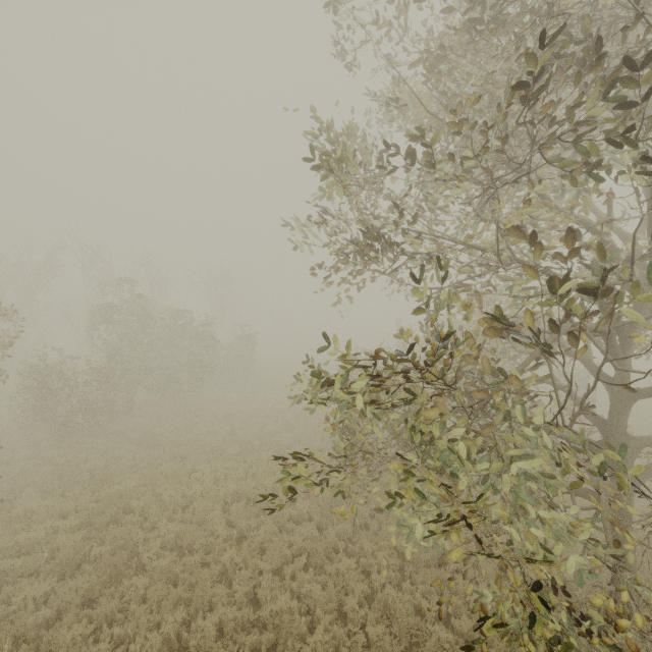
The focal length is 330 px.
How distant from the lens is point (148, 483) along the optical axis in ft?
39.4

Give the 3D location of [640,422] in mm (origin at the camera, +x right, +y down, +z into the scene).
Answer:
(17910, 5486, 18578)

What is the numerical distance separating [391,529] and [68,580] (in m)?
7.45

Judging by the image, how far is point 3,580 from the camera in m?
8.00

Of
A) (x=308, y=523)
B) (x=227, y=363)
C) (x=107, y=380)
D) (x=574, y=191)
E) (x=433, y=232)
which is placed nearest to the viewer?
(x=574, y=191)

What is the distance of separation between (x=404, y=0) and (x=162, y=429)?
1801cm

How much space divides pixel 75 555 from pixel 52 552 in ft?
3.94

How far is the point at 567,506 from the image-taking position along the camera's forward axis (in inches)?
221

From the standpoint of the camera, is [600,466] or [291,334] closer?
[600,466]

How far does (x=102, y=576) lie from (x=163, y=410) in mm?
13367

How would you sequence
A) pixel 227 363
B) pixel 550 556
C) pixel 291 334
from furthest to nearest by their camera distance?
1. pixel 291 334
2. pixel 227 363
3. pixel 550 556

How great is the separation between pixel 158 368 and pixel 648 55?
74.0ft

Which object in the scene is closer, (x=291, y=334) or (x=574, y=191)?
(x=574, y=191)

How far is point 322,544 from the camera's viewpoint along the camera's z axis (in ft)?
30.0

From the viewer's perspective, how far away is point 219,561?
8.70 metres

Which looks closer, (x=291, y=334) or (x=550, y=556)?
(x=550, y=556)

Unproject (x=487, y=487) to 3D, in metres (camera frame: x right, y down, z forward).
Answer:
(1.91, 1.91, 3.87)

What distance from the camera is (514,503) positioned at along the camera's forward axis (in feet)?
12.5

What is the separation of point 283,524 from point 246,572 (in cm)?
238

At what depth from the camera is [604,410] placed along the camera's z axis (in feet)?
72.3

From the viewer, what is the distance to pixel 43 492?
11562mm
